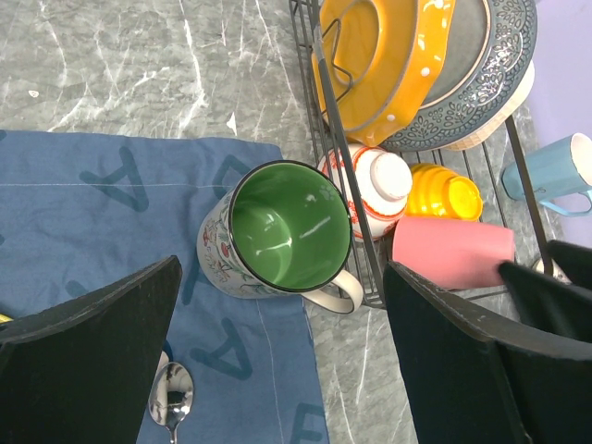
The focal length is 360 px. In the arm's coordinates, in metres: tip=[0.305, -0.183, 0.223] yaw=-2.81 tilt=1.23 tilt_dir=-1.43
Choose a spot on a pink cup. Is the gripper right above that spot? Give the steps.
Pink cup: pixel (457, 253)
Where the gripper would land: (180, 303)
Offset right in the image ≈ 0.234 m
Offset up in the image ≈ 0.051 m
Image right, in the arm's axes = (cos(yaw), sin(yaw)) = (cos(-2.81), sin(-2.81)) = (-0.946, -0.326)
Image up, in the arm's axes = (-sin(yaw), cos(yaw)) = (0.326, -0.946)
Move = offset right · image right + offset up · image up = 0.234 · (-0.946, -0.326) + 0.051 · (0.326, -0.946) = (-0.205, -0.125) m
Goal = tip + move = (0.305, -0.183) + (-0.205, -0.125) = (0.100, -0.308) m
Length of the move = √((-0.205)² + (-0.125)²) = 0.240 m
Lined up (within 0.02 m)? 0.240 ≥ 0.02, so no
